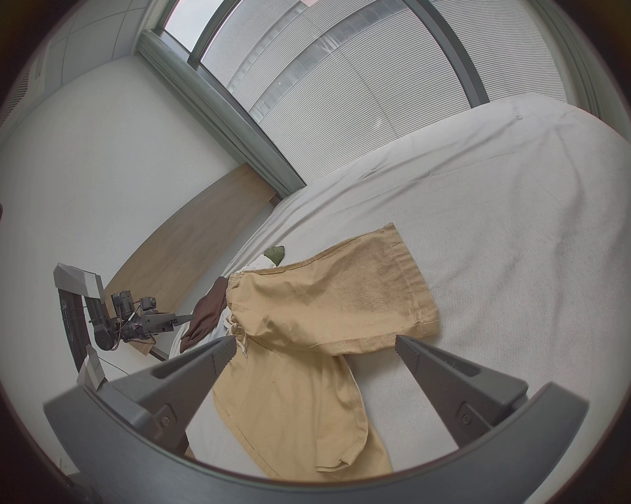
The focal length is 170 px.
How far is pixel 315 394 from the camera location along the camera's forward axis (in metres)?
0.18

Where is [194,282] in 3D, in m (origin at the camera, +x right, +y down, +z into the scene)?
(-0.709, 0.172, 0.871)

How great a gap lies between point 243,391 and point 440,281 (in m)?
0.37

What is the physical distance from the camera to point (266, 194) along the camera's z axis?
137.3 cm

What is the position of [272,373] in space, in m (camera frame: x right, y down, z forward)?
(-0.071, 0.202, 0.246)

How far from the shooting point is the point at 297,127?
1072 millimetres

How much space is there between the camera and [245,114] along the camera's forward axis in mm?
1079

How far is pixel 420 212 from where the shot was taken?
0.29 metres

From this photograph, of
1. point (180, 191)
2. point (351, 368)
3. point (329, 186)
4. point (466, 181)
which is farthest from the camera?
point (180, 191)

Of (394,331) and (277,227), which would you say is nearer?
(394,331)

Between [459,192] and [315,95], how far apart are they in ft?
3.71

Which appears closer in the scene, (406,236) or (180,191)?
(406,236)

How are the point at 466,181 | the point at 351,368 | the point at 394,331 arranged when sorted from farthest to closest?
the point at 466,181, the point at 351,368, the point at 394,331

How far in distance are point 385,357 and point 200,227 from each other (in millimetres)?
1170

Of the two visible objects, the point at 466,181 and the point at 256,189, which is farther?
the point at 256,189

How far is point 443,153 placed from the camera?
37.5 centimetres

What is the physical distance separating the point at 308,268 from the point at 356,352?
0.27 metres

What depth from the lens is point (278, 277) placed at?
0.44 metres

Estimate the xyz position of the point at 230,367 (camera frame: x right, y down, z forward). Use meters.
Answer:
(-0.187, 0.254, 0.312)

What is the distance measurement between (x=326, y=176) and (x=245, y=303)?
99.0 cm

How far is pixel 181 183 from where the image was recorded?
95.5 centimetres

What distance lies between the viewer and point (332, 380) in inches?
6.85

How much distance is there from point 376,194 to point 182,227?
1.08 m
